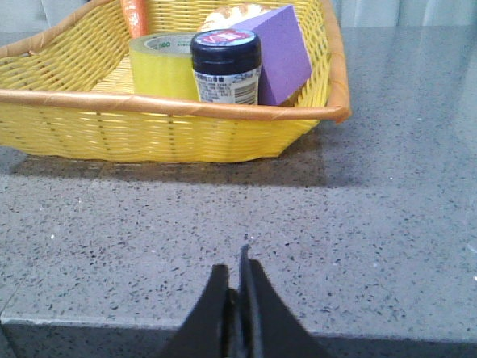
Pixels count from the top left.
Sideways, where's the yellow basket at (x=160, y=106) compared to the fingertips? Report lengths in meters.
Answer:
Left 0.046 m.
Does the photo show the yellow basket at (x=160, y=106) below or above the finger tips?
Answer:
Above.
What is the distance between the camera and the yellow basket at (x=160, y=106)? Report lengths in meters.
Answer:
About 0.237 m.
